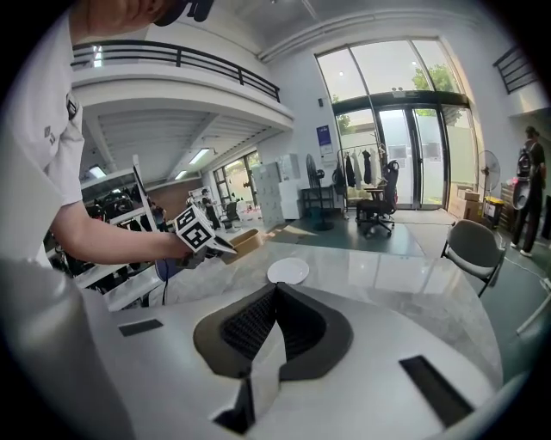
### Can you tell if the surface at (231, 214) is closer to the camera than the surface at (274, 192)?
No.

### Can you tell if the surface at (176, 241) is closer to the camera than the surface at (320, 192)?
Yes.

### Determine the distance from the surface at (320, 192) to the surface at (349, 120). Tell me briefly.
~2.04m

